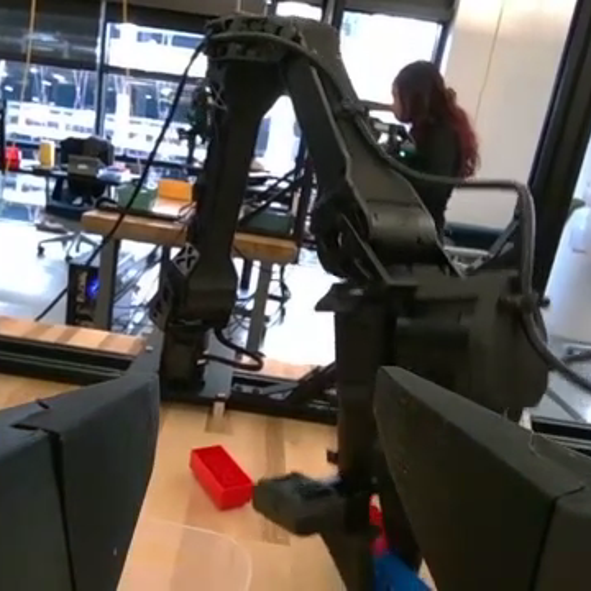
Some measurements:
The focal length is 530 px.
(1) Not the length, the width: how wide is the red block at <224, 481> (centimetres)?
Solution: 3.9
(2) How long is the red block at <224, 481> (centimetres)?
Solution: 6.8
